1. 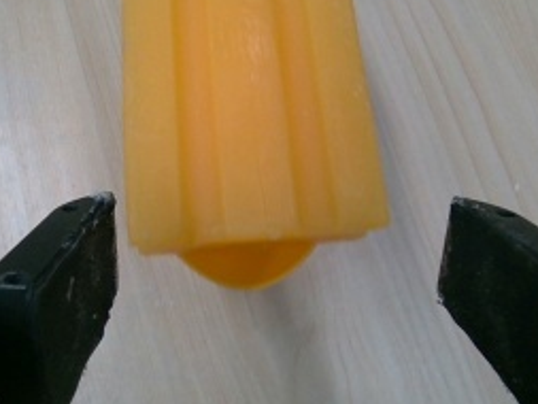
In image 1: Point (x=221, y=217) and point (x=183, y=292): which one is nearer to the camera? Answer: Point (x=221, y=217).
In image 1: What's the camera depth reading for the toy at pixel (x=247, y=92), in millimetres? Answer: 131 mm.
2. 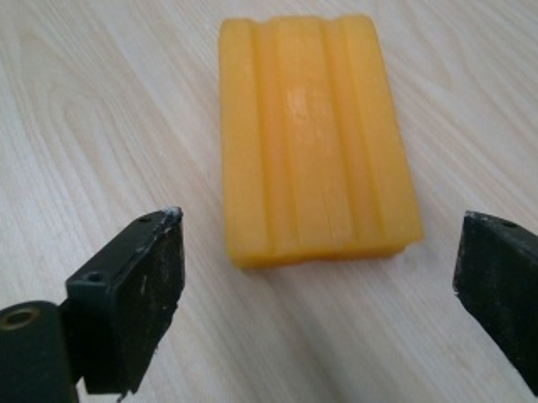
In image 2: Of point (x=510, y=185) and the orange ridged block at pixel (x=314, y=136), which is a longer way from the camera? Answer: Point (x=510, y=185).
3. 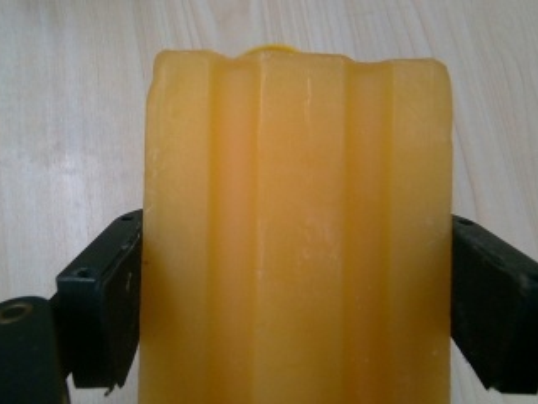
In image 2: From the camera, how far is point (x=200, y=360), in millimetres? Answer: 143 mm.
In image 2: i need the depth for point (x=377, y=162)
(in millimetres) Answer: 139 mm.
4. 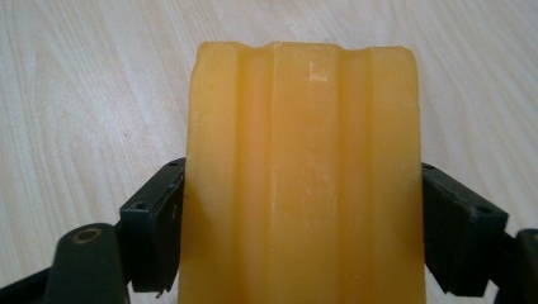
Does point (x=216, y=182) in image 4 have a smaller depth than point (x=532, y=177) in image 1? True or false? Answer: True.
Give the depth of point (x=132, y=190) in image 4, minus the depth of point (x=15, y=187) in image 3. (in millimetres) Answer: -53 mm.
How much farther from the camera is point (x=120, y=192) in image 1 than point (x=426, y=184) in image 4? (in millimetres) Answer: 129 mm.
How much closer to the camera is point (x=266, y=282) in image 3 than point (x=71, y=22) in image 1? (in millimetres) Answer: 145 mm.
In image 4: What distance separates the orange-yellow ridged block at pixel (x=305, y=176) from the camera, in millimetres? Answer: 76 mm.
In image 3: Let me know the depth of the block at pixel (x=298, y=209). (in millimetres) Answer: 78 mm.
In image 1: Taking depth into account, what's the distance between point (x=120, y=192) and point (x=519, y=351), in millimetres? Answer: 169 mm.
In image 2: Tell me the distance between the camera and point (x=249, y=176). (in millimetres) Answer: 136 mm.
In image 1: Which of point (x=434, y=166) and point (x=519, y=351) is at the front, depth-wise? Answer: Point (x=519, y=351).
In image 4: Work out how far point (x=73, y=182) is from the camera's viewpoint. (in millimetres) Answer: 137 mm.
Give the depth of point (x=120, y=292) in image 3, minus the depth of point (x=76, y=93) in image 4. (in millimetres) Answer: -75 mm.
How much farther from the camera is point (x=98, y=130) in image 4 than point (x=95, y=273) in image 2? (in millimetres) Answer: 76 mm.
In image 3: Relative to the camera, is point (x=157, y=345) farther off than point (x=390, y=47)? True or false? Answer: False.
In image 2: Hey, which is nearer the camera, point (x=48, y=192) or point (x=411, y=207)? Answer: Point (x=411, y=207).
